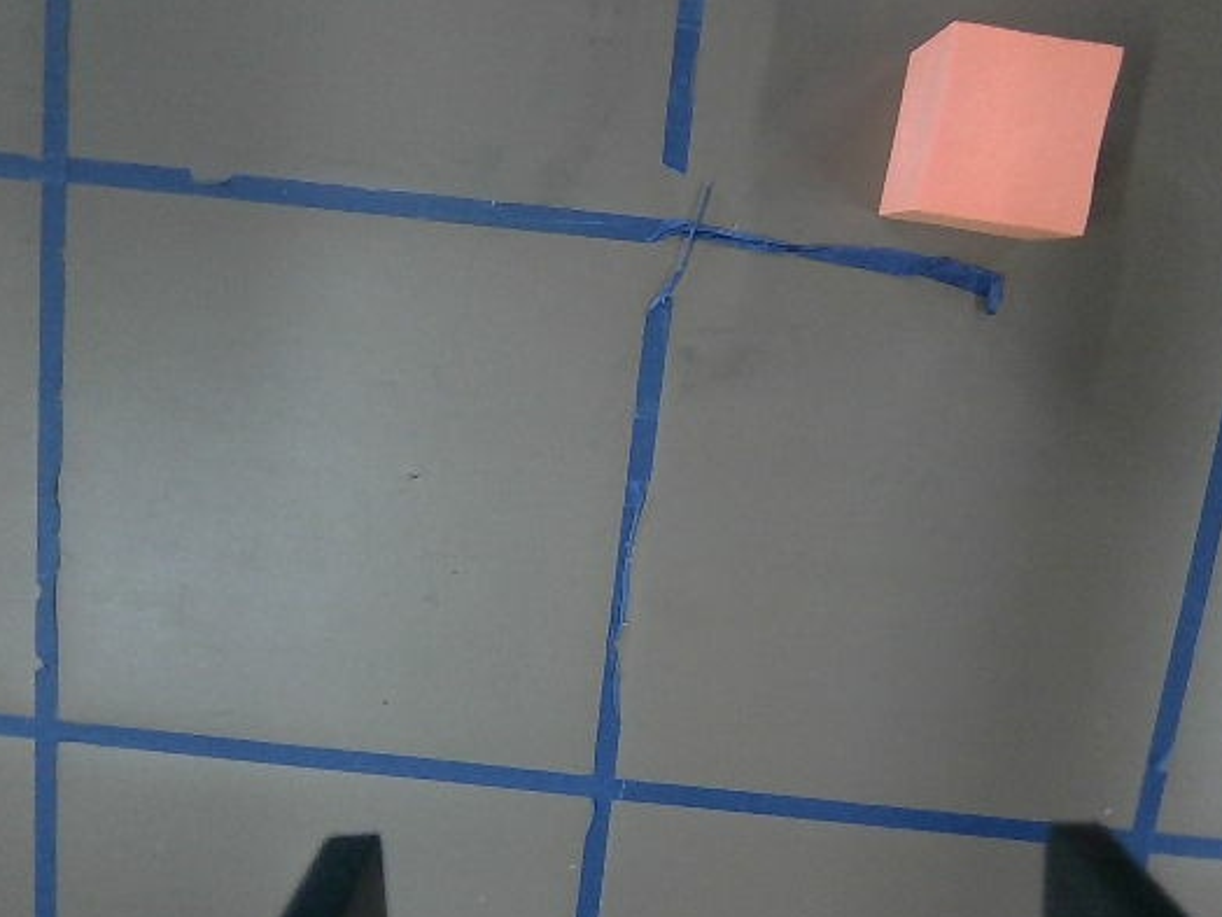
[request] Estimate the orange block's real width, not how big it looks in the image.
A) 0.10 metres B) 0.07 metres
[reply] B
